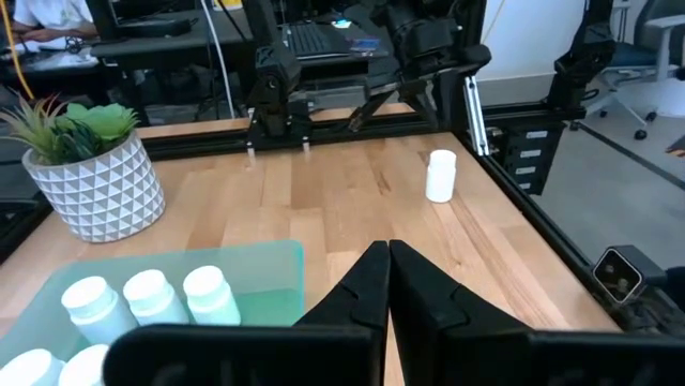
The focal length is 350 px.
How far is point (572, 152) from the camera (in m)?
2.254
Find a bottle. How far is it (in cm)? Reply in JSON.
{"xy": [212, 306], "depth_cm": 32.1}
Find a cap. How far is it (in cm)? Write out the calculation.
Position in the image: (89, 295)
Endpoints: (76, 283), (99, 311)
Size in pixels = sqrt((99 - 76)**2 + (311 - 283)**2) = 36 px
True size ~ 3.5 cm
Depth = focal length * true size / size in pixels = 350 * 3.5 / 36 = 34.0 cm
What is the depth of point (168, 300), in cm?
32.9
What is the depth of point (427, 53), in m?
0.475
